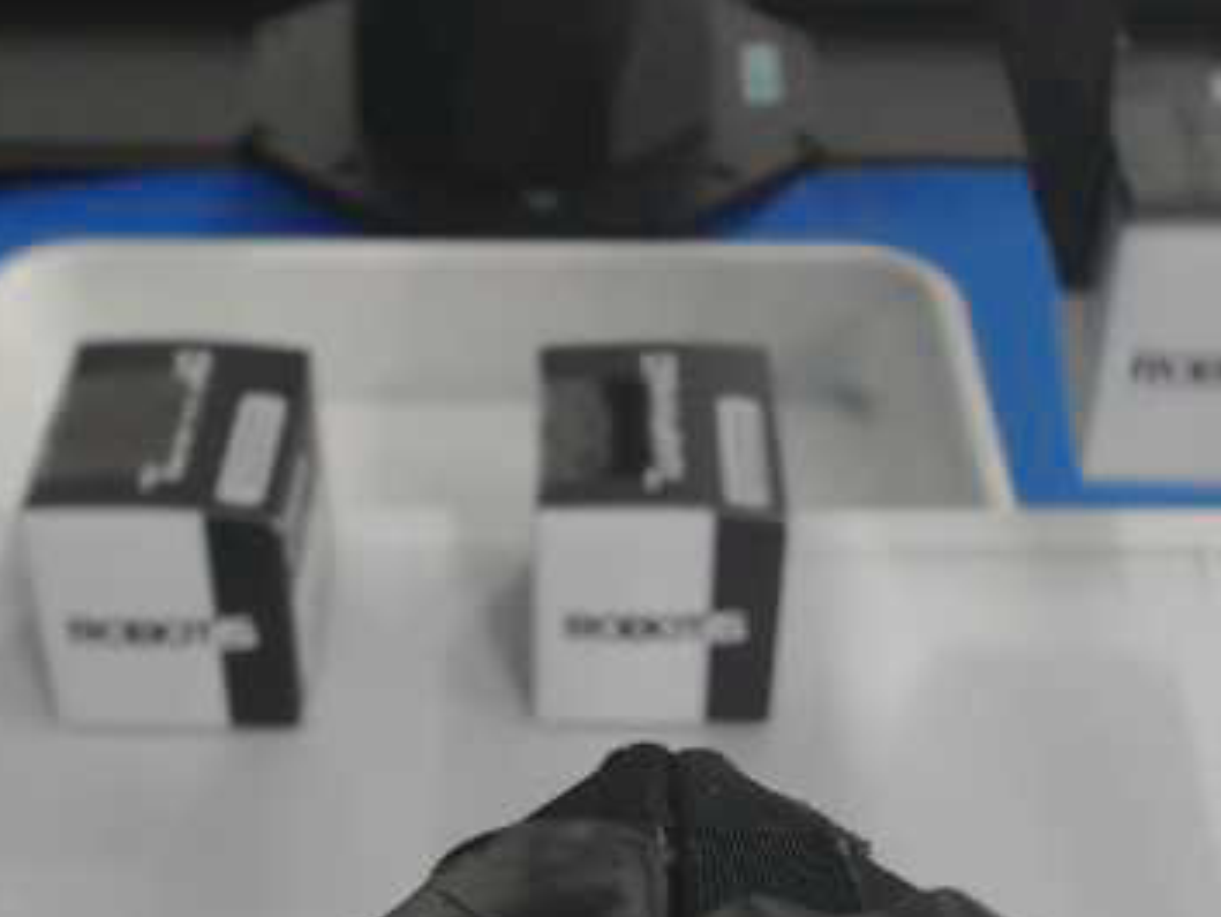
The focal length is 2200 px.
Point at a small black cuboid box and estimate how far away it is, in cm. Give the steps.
Position in the image: (662, 503)
Endpoints: (537, 534), (783, 534)
Span in the image = 783 - 537 = 246 px
True span: about 4.7 cm
Distance = focal length * true span / span in the image = 2200 * 4.7 / 246 = 42.0 cm
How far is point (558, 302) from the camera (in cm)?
66.5
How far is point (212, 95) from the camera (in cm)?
80.1
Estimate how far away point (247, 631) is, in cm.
42.9
